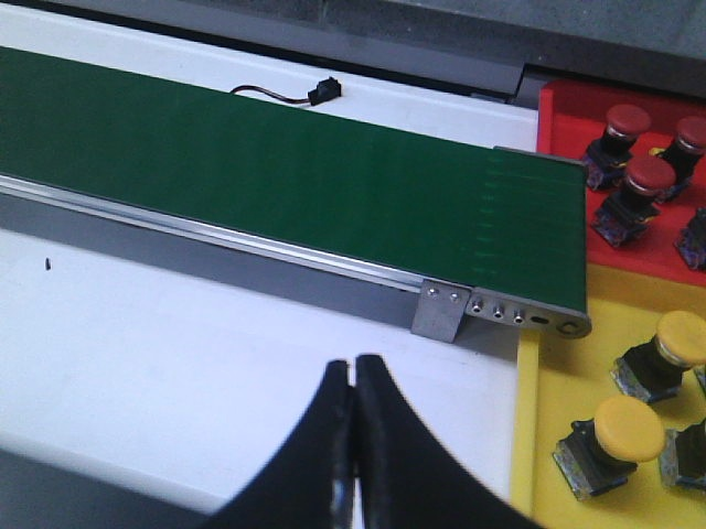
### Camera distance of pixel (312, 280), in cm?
about 45.2 cm

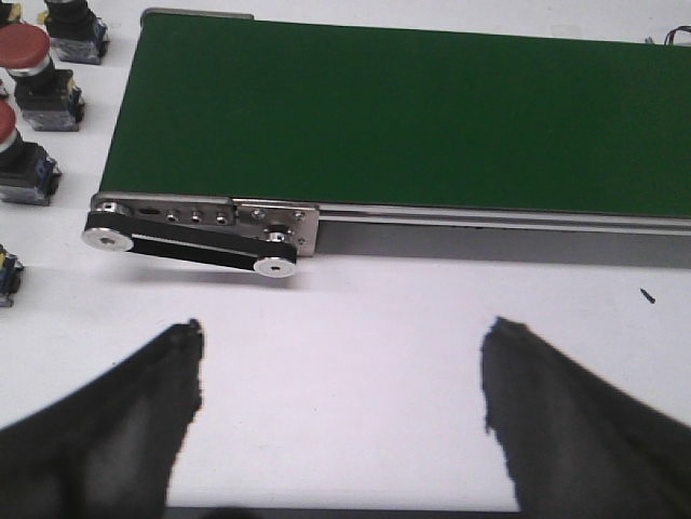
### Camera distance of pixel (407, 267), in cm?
about 38.5 cm

